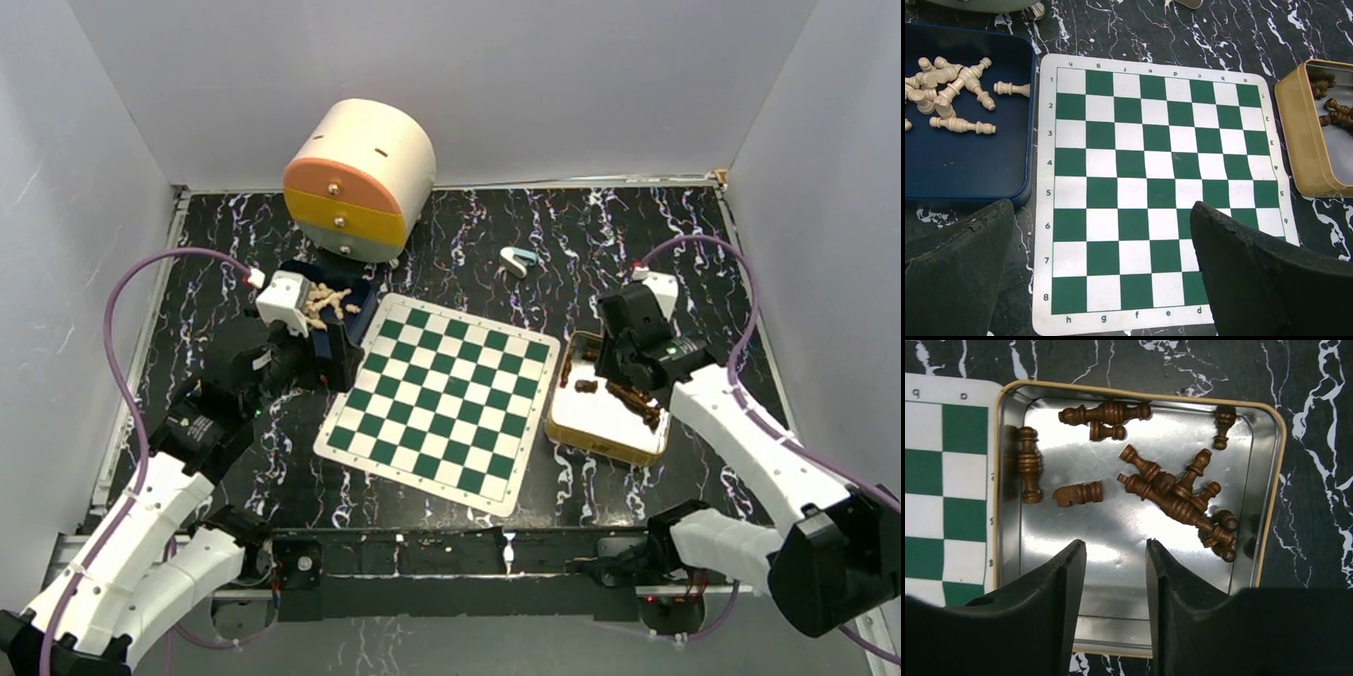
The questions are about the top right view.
- How far must I translate sideways so my jaws align with the blue tray at <920, 168>?
- left 19.8 centimeters
